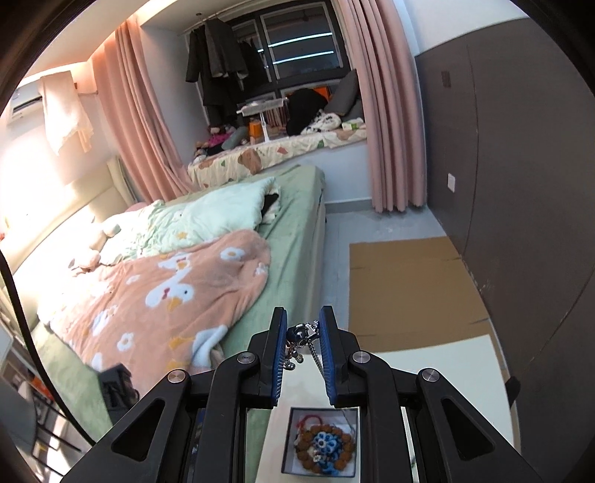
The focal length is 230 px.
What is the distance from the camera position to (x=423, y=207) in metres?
1.603

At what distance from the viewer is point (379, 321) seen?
0.943 metres

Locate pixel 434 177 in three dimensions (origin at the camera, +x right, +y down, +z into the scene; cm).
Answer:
(92.8, -54.3, 133.1)

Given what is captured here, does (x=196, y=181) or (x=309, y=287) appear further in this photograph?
(x=196, y=181)

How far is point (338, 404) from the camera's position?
2.55 inches

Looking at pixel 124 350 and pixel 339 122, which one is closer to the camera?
pixel 124 350

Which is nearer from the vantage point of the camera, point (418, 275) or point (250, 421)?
point (250, 421)

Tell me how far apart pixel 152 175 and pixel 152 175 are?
0.080 feet

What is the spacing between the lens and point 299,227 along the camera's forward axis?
0.870 meters

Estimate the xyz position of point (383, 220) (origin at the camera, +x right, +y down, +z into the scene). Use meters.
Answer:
(0.606, -0.259, 1.590)

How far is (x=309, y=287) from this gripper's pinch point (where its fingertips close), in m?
0.719

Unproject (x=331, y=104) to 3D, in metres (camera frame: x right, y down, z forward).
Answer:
(0.252, -1.269, 1.609)

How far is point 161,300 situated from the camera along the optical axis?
1.728 feet

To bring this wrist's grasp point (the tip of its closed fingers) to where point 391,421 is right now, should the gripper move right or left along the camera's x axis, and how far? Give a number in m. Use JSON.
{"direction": "right", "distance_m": 0.023}

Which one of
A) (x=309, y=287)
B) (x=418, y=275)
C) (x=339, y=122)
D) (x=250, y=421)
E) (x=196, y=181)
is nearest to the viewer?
(x=250, y=421)

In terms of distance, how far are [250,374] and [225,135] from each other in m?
2.581

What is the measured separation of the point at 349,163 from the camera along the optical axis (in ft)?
5.121

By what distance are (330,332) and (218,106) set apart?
2243mm

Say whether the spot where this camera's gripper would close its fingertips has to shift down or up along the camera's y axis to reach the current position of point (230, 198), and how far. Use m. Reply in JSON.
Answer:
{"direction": "up", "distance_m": 0.285}

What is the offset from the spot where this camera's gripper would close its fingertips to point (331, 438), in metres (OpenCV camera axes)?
(0.043, 0.235, 0.130)

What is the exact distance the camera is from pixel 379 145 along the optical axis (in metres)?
1.293

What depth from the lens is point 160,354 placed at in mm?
390

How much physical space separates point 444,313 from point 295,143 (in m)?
1.431

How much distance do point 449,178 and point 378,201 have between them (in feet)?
1.840

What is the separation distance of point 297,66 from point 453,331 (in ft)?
8.659

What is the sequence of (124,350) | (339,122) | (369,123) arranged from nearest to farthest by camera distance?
(124,350)
(369,123)
(339,122)

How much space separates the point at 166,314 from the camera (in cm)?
49.1
